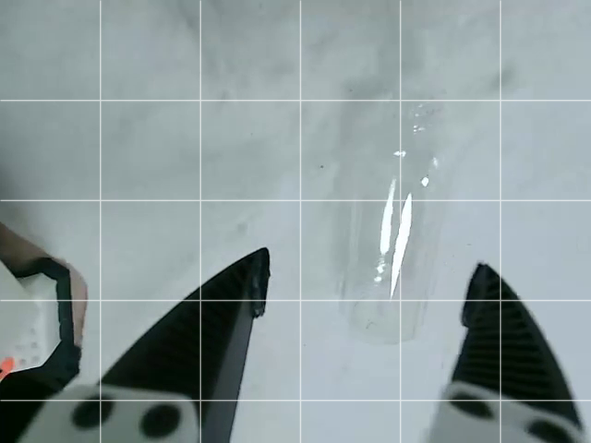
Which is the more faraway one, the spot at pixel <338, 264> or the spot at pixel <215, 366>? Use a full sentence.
Comparing the spot at pixel <215, 366> and the spot at pixel <338, 264>, the more distant object is the spot at pixel <338, 264>.
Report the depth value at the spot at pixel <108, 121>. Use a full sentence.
The distance between the lens and the spot at pixel <108, 121> is 19.1 centimeters.
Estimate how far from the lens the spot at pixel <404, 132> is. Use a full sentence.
The estimated depth of the spot at pixel <404, 132> from the camera is 18.8 centimeters.
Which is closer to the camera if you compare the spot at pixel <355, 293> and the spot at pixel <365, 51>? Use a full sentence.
Comparing how far the spot at pixel <355, 293> and the spot at pixel <365, 51> are from the camera, the nearer is the spot at pixel <365, 51>.
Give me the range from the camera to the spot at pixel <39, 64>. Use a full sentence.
The estimated depth of the spot at pixel <39, 64> from the camera is 18.2 centimeters.
